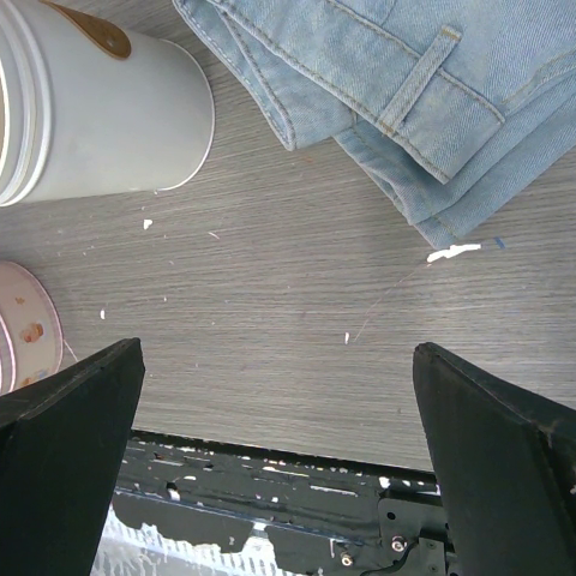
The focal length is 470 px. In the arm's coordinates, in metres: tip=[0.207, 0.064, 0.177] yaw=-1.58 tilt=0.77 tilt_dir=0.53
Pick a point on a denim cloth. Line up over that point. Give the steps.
Denim cloth: pixel (453, 99)
Spot straight below the gripper: (400, 267)
Offset right in the picture ≈ 0.030 m
Offset up in the picture ≈ 0.092 m
Picture right, in the arm's axes = (cos(yaw), sin(yaw)) = (cos(-1.58), sin(-1.58)) = (-0.009, -1.000)
Picture up, in the arm's axes = (-sin(yaw), cos(yaw)) = (1.000, -0.009)
Move = offset right * picture right + offset up * picture up = 0.030 * (-0.009, -1.000) + 0.092 * (1.000, -0.009) = (0.092, -0.031) m
Goal = tip + move = (0.207, 0.064) + (0.092, -0.031) = (0.299, 0.033) m
Length of the move = sqrt(0.092^2 + (-0.031)^2) = 0.097 m
Lined up before moving (within 0.02 m)? 0.097 >= 0.02, so no
